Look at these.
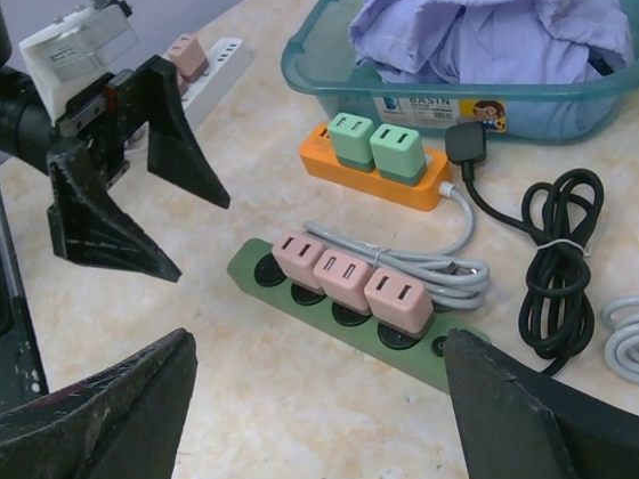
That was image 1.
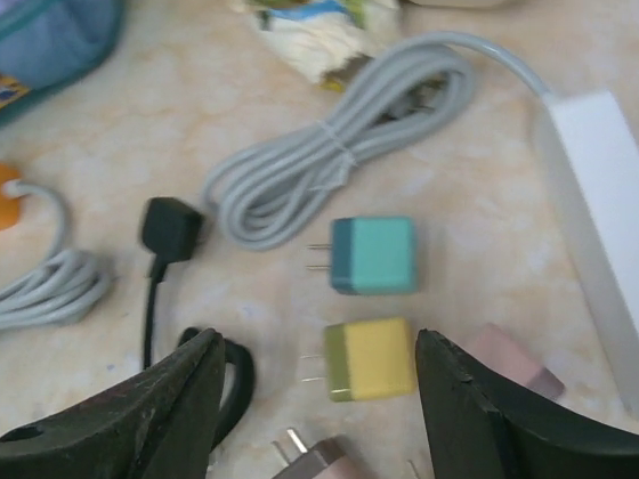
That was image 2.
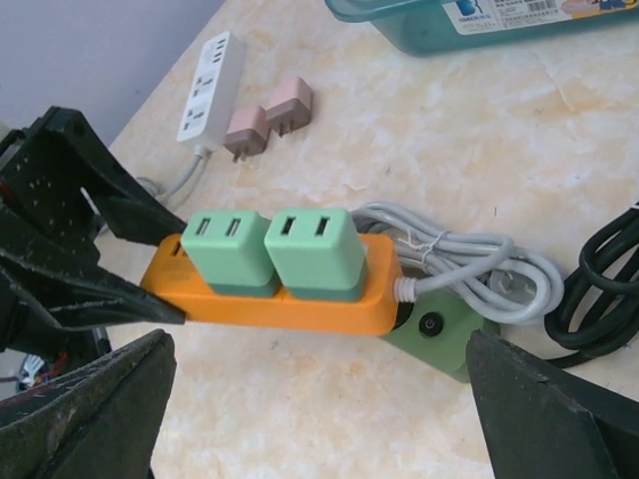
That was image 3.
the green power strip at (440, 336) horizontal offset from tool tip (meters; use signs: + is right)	+0.068
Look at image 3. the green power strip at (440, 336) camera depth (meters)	0.308
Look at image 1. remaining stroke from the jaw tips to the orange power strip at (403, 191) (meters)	0.272
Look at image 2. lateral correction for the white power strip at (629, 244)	right
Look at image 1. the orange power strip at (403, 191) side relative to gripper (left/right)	right
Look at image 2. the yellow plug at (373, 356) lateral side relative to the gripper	right
